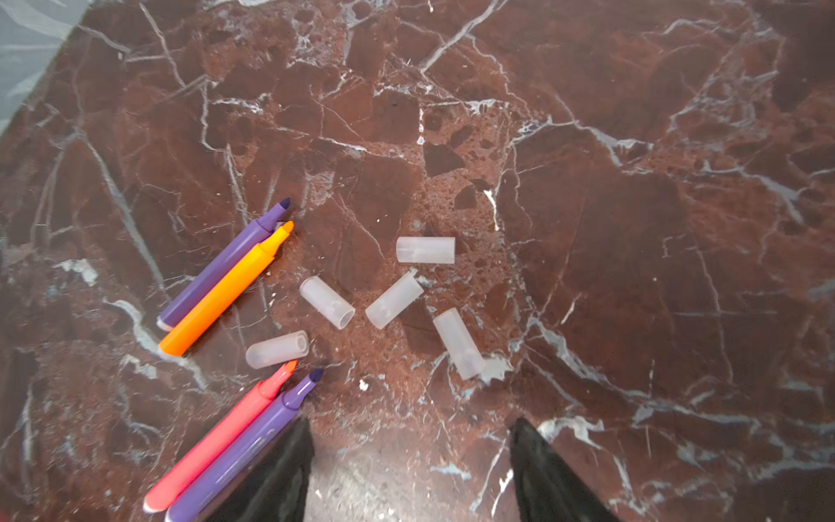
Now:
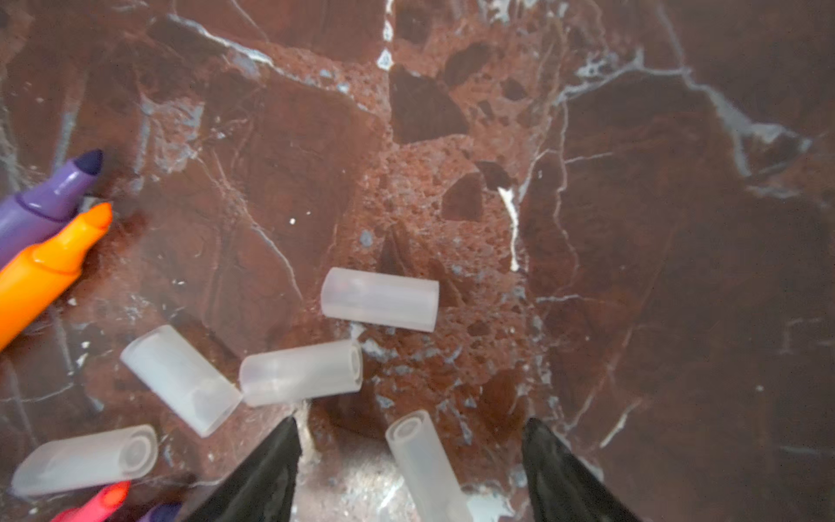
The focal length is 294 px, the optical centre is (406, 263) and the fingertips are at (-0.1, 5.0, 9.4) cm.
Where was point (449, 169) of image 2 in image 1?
[456, 185]
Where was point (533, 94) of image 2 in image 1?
[496, 144]
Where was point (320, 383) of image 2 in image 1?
[396, 295]
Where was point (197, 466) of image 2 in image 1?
[329, 356]
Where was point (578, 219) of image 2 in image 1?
[529, 200]
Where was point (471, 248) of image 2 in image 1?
[472, 222]
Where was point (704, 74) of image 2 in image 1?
[586, 121]
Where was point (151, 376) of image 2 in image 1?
[311, 297]
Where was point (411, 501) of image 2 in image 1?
[450, 366]
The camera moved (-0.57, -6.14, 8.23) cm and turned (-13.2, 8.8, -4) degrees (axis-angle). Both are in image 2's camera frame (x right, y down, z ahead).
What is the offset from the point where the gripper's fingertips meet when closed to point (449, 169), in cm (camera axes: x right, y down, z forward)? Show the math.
Match in image 1: (456, 185)
Lens distortion: small
Without the rotation = (456, 185) rotated by (13.2, -8.8, 4) degrees = (421, 111)
Shift in y = 111 - 169 = -58 px
Pixels from centre = 111 - 263 = -152 px
Depth = (focal length * move down - pixels from centre * move ahead) / shift = (294 * (-6.14) - (-152) * 8.23) / (-58) = (-1805.16 - (-1250.96)) / (-58) = -554.2 / (-58) = 9.6 cm
Right of the camera ≈ 1.4 cm
Down from the camera ≈ -2.9 cm
Offset = (right, down, depth) - fingertips = (1.4, -2.9, 9.6) - (-0.1, 5.0, 9.4) = (1.5, -7.9, 0.2) cm
Would closing now pinch that exact spot? no
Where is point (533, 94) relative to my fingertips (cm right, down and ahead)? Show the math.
Match in image 1: (496, 144)
Lens distortion: small
Without the rotation = (496, 144) rotated by (13.2, -8.8, 4) degrees = (468, 68)
Shift in x = 468 - 533 = -65 px
Pixels from centre = 468 - 406 = 62 px
Depth = (focal length * move right - pixels from centre * move ahead) / shift = (294 * (-0.57) - 62 * 8.23) / (-65) = (-167.58 - 510.26) / (-65) = -677.84 / (-65) = 10.4 cm
Right of the camera ≈ 4.5 cm
Down from the camera ≈ -5.6 cm
Offset = (right, down, depth) - fingertips = (4.5, -5.6, 10.4) - (-0.1, 5.0, 9.4) = (4.6, -10.6, 1.0) cm
Would closing now pinch that exact spot? no
